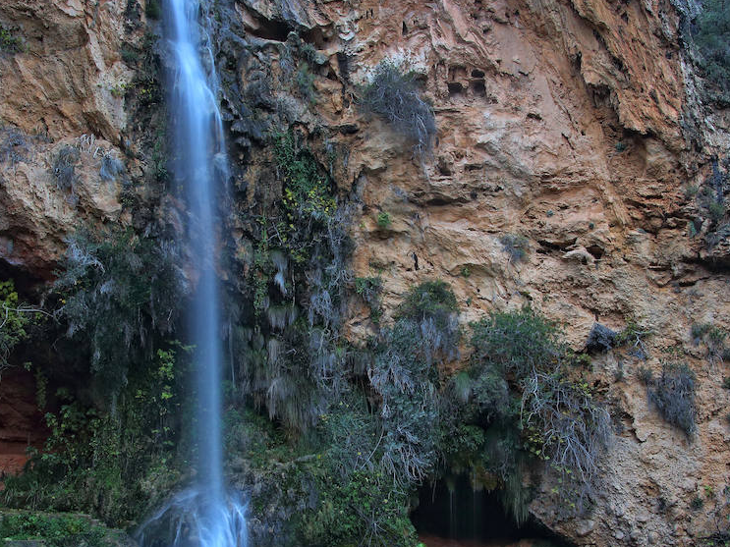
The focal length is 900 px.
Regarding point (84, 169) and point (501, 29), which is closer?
point (84, 169)

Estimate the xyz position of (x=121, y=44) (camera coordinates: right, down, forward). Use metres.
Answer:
(-4.78, -4.48, 18.05)

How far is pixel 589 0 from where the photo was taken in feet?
64.1

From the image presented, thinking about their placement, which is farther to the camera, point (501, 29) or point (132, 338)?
point (501, 29)

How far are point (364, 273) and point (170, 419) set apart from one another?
4965mm

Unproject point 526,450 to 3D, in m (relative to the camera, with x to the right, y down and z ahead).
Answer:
(3.09, 3.39, 17.09)

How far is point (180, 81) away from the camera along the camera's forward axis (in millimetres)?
18332

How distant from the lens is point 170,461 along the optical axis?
16.9 meters

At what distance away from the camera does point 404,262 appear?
19.0m

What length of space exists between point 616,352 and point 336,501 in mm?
6407

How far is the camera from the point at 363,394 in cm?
1769

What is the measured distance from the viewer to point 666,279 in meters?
18.7

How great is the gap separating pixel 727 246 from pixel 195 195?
1076cm

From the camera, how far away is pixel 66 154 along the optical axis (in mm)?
17246

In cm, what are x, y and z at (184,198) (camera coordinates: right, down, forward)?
(-359, -147, 1805)

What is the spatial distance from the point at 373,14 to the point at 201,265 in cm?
691

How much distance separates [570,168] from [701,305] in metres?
3.97

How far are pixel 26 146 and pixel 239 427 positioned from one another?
21.7 feet

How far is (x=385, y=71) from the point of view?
19587mm

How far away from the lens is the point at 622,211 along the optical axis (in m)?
19.2

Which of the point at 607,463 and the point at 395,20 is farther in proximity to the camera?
the point at 395,20
